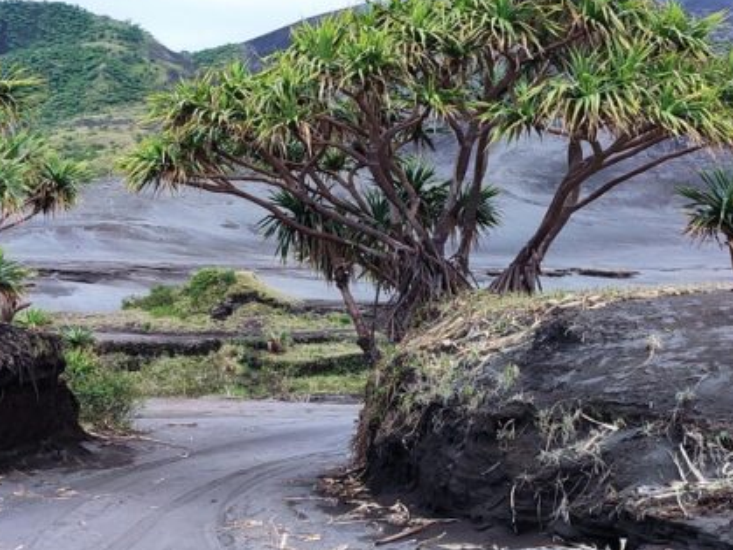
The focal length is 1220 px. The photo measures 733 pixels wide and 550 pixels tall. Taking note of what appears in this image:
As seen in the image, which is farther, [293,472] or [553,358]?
[293,472]

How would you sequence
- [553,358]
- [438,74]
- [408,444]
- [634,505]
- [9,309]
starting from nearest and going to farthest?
[634,505] → [553,358] → [408,444] → [438,74] → [9,309]

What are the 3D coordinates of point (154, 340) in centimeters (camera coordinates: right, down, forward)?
(-563, 173, 3301)

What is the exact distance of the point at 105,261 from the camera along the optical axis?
61.6m

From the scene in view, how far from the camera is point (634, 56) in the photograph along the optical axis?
13.0 metres

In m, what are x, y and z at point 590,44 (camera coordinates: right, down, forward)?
(2.64, -2.71, 14.20)

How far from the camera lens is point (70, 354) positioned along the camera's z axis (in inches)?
748

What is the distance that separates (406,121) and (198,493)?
15.6 ft

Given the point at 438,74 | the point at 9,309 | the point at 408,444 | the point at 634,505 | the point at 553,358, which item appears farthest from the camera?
the point at 9,309

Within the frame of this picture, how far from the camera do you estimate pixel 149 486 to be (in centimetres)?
1344

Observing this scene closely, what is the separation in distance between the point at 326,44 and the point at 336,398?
1583 centimetres

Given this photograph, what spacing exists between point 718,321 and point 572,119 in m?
4.37

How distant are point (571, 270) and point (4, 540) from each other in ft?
175

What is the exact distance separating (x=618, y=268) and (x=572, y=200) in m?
53.6

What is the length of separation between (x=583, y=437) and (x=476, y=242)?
8.70m

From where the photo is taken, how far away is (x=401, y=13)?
14064 mm

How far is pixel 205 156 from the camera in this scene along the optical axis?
14917 millimetres

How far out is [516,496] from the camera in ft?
29.0

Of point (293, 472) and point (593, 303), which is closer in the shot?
point (593, 303)

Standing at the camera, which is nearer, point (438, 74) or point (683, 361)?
point (683, 361)

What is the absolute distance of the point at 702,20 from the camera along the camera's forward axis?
48.0ft

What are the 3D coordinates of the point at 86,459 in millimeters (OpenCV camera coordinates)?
(-3623, 2386, 16158)

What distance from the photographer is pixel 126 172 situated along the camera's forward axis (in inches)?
596
